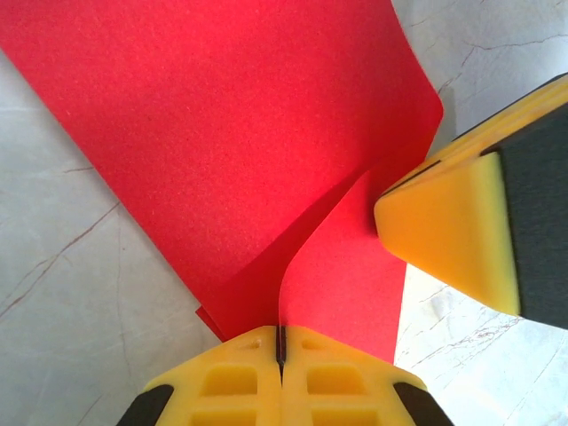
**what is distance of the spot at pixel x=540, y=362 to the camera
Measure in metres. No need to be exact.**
0.17 metres from the camera.

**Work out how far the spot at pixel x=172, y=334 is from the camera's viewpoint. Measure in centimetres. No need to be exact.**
Somewhere near 8 centimetres.

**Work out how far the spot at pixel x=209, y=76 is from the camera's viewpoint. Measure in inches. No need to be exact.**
Roughly 3 inches.

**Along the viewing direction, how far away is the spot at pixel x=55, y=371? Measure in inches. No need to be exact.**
Estimated at 3 inches.

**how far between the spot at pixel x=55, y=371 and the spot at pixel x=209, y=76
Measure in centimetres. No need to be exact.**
7 centimetres

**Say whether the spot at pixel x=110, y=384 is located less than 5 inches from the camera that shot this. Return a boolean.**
true

